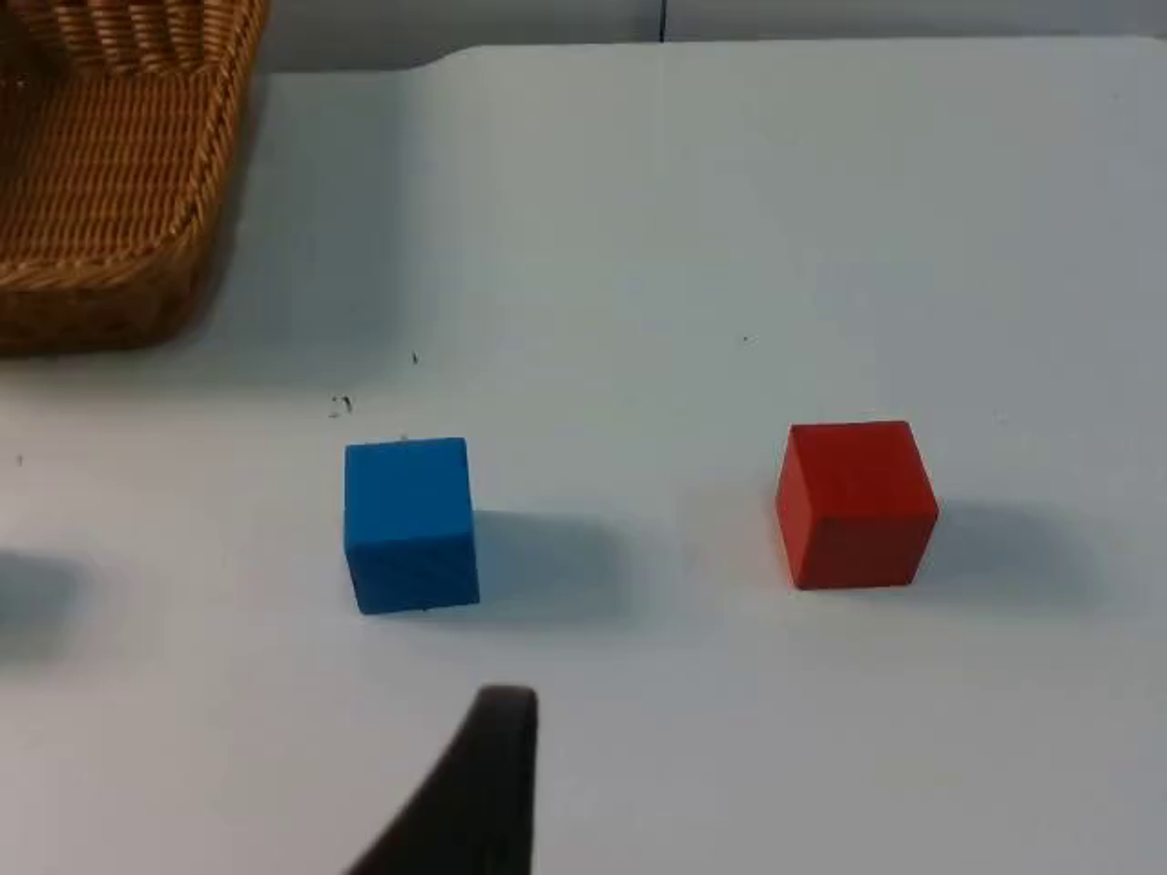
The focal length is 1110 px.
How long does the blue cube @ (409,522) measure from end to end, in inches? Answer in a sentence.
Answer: Based on the photo, the length of the blue cube @ (409,522) is estimated at 3 inches.
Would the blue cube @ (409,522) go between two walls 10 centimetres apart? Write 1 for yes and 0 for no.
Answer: 1
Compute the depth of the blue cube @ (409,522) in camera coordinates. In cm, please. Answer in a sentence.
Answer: In camera coordinates, the blue cube @ (409,522) has a depth of 43 centimetres.
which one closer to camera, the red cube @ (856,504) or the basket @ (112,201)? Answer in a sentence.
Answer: Comparing how far the red cube @ (856,504) and the basket @ (112,201) are from the camera, the nearer is the red cube.
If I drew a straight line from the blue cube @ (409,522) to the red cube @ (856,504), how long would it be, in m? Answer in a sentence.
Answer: A string stretched from the blue cube @ (409,522) to the red cube @ (856,504) would measure 0.17 metres.
